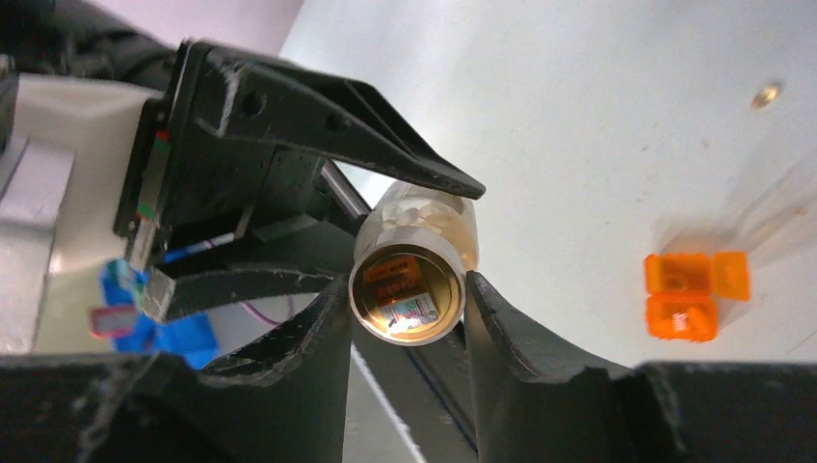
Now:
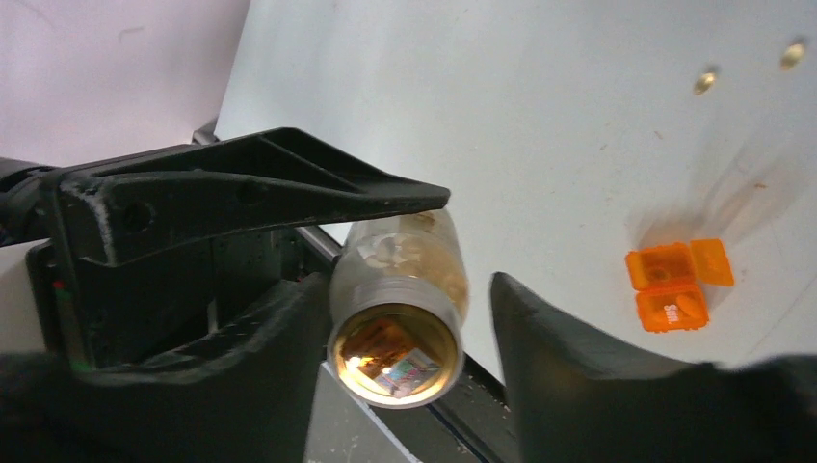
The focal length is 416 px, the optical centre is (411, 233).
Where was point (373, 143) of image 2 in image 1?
[417, 109]
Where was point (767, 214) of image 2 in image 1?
[801, 241]
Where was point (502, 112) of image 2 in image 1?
[550, 98]
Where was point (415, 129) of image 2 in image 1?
[461, 102]
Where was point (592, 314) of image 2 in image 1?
[600, 312]
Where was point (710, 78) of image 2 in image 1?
[772, 94]
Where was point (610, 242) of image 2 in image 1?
[632, 243]
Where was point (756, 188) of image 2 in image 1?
[796, 213]
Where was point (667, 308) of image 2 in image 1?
[676, 316]
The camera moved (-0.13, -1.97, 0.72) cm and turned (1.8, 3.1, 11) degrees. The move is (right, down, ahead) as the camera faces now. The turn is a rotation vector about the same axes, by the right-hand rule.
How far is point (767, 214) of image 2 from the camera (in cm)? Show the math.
In image 1: (801, 241)
Lens distortion: small
Without the rotation = (801, 241) rotated by (-1.8, -3.1, -11) degrees = (756, 184)
Disparity in y = 184 − 214 = -30 px
Pixels from centre = 184 − 233 = -49 px
Depth = (focal length × move down − pixels from centre × move ahead) ÷ disparity = (416 × (-1.97) − (-49) × 0.72) ÷ (-30) = (-819.52 − (-35.28)) ÷ (-30) = -784.24 ÷ (-30) = 26.1 cm
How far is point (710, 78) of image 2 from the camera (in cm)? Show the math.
In image 1: (772, 94)
Lens distortion: small
Without the rotation = (772, 94) rotated by (-1.8, -3.1, -11) degrees = (701, 53)
Disparity in y = 53 − 78 = -25 px
Pixels from centre = 53 − 233 = -180 px
Depth = (focal length × move down − pixels from centre × move ahead) ÷ disparity = (416 × (-1.97) − (-180) × 0.72) ÷ (-25) = (-819.52 − (-129.6)) ÷ (-25) = -689.92 ÷ (-25) = 27.6 cm
